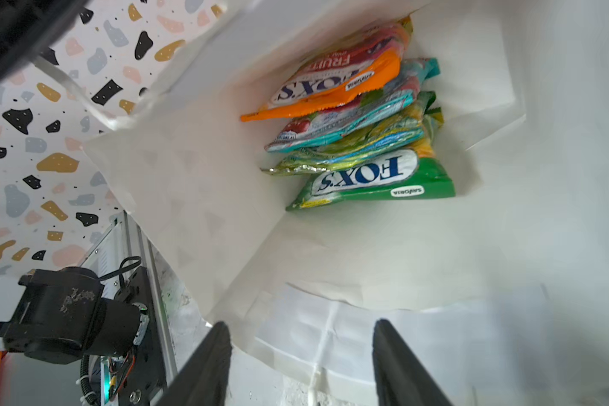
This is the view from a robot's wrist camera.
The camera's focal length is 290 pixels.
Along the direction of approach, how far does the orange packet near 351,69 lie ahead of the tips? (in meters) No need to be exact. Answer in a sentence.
The axial distance from the jaws to the orange packet near 351,69 is 0.18 m.
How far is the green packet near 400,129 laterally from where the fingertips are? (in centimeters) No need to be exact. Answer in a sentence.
The lateral shift required before the jaws line up with the green packet near 400,129 is 8 cm to the right.
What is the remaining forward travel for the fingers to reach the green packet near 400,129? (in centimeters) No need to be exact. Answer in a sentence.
Counting only the direction the gripper points, the green packet near 400,129 is ahead of the jaw tips by 14 cm.
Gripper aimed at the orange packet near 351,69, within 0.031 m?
No.
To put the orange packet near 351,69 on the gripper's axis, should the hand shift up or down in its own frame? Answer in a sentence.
In the gripper's own frame, pointing straight at the orange packet near 351,69 requires the gripper to move up.
